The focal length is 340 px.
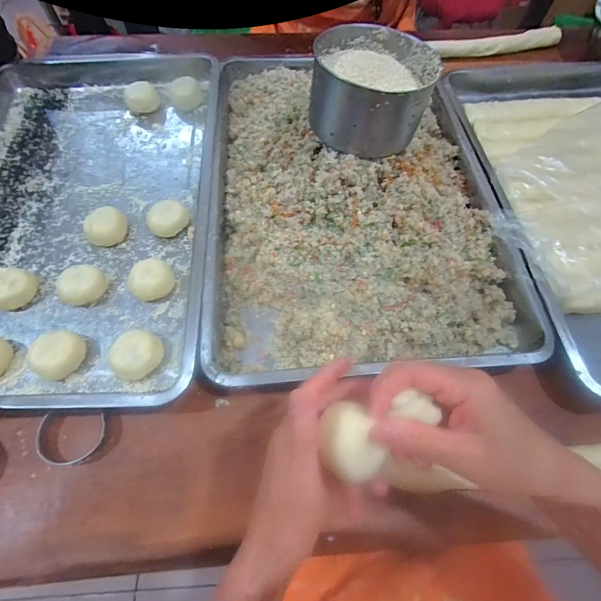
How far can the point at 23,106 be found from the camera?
0.610 meters

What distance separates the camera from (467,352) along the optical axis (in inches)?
15.89

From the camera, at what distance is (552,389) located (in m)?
0.395

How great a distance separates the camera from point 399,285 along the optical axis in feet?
1.259

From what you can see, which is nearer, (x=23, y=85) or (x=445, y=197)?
(x=445, y=197)

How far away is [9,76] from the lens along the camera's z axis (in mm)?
616

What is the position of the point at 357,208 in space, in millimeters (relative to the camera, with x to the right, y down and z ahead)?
(65, -105, 383)

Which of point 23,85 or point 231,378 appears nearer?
point 231,378

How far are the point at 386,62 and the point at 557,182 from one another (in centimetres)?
29.6

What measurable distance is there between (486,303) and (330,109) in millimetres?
301

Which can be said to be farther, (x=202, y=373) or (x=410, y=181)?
(x=410, y=181)

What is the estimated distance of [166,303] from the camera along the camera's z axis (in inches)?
17.35

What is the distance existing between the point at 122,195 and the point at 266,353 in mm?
353

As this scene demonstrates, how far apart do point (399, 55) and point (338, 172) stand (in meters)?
0.176

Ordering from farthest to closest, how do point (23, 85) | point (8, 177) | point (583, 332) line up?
point (23, 85), point (8, 177), point (583, 332)

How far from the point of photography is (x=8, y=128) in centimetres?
58.7

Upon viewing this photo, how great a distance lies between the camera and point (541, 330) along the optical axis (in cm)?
38.1

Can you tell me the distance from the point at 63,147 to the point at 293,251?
1.532 ft

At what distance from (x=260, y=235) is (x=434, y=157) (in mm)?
270

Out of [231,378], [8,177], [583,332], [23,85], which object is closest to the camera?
[231,378]

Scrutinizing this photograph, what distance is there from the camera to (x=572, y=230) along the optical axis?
1.488ft

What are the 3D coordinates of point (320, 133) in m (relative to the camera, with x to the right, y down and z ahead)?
(0.024, -0.201, 0.406)

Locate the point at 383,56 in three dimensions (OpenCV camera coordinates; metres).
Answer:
(0.102, -0.302, 0.418)
